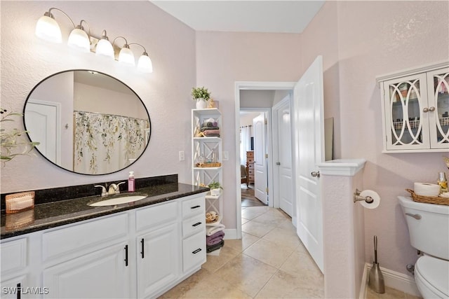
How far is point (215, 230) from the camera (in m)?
2.066
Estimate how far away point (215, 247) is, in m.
2.040
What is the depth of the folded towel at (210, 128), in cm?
211.3
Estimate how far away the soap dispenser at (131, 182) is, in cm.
163.5
